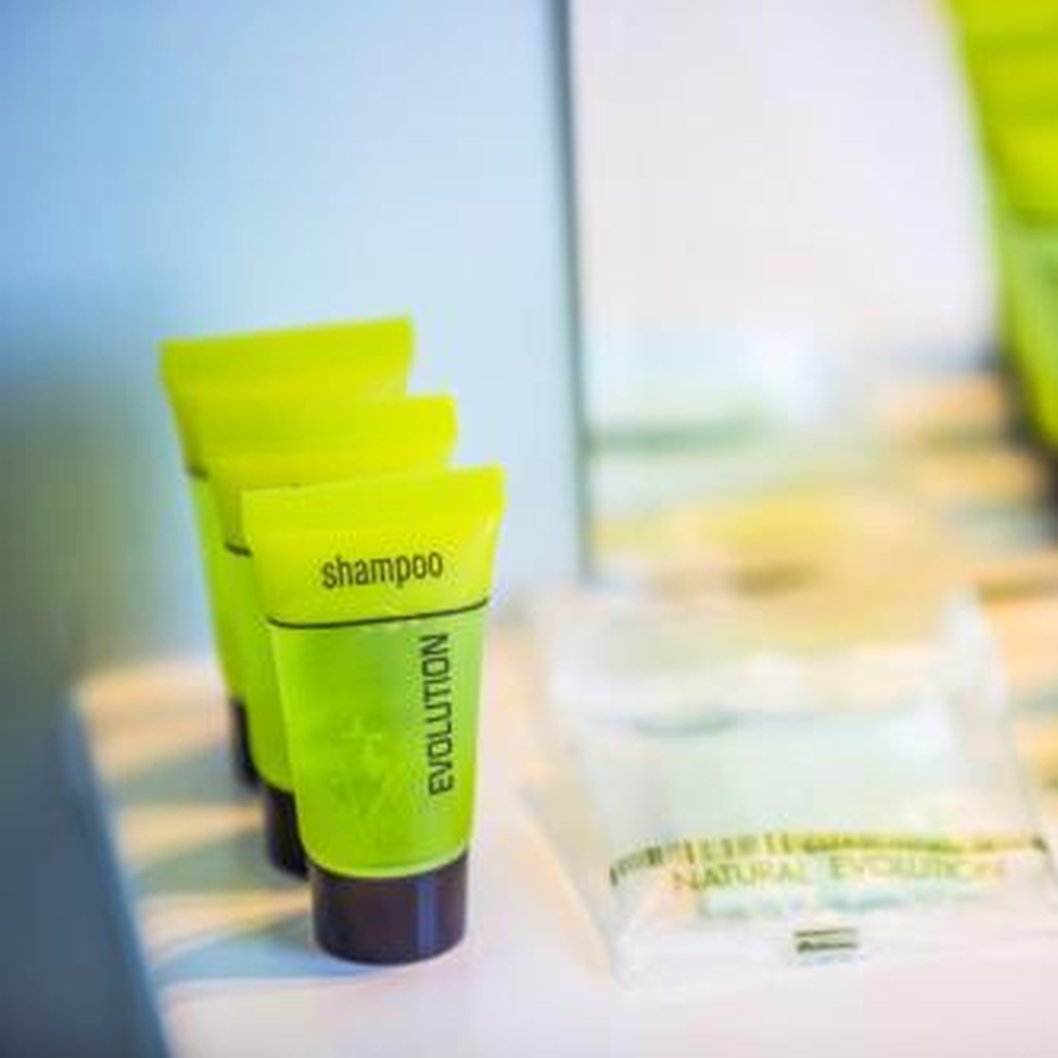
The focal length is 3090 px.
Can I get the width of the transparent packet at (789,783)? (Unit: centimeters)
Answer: That'd be about 9.1 cm.
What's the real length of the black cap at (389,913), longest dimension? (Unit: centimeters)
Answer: Somewhere around 2.4 cm.
